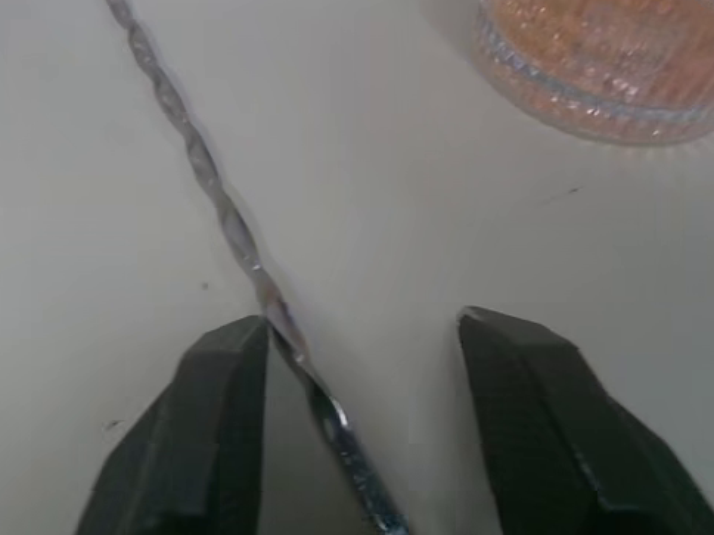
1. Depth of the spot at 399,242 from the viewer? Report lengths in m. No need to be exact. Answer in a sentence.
From the viewpoint of this photo, the spot at 399,242 is 0.12m away.
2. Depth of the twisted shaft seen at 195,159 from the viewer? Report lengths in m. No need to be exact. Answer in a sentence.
From the viewpoint of this photo, the twisted shaft seen at 195,159 is 0.12m away.
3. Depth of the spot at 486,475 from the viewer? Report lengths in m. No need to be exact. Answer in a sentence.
From the viewpoint of this photo, the spot at 486,475 is 0.09m away.
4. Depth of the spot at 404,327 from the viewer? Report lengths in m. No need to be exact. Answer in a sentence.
From the viewpoint of this photo, the spot at 404,327 is 0.11m away.
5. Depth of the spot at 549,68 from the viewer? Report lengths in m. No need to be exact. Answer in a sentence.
From the viewpoint of this photo, the spot at 549,68 is 0.14m away.
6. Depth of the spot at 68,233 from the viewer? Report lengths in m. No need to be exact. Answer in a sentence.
From the viewpoint of this photo, the spot at 68,233 is 0.11m away.
